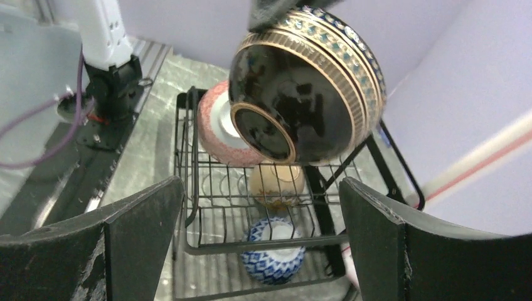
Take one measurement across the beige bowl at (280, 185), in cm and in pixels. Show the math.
Real size ≈ 10.6 cm
Opposite edges: (249, 181), (302, 190)
Size in pixels = √((302 − 249)² + (190 − 181)²) = 54 px
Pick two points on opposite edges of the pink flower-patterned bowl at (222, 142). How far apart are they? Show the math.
Real size ≈ 9.8 cm
Opposite edges: (205, 93), (240, 167)
Size in pixels = √((240 − 205)² + (167 − 93)²) = 82 px
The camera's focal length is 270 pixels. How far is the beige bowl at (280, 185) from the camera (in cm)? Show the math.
Distance from the camera = focal length × real size ÷ size in pixels = 270 × 10.6 ÷ 54 = 53.0 cm
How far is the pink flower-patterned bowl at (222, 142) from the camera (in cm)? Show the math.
Distance from the camera = focal length × real size ÷ size in pixels = 270 × 9.8 ÷ 82 = 32.3 cm
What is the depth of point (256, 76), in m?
0.158
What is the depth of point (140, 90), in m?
0.650
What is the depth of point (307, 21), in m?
0.152
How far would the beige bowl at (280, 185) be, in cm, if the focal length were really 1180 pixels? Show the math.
Distance from the camera = focal length × real size ÷ size in pixels = 1180 × 10.6 ÷ 54 = 231.6 cm
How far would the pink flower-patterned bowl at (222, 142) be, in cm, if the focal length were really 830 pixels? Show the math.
Distance from the camera = focal length × real size ÷ size in pixels = 830 × 9.8 ÷ 82 = 99.2 cm
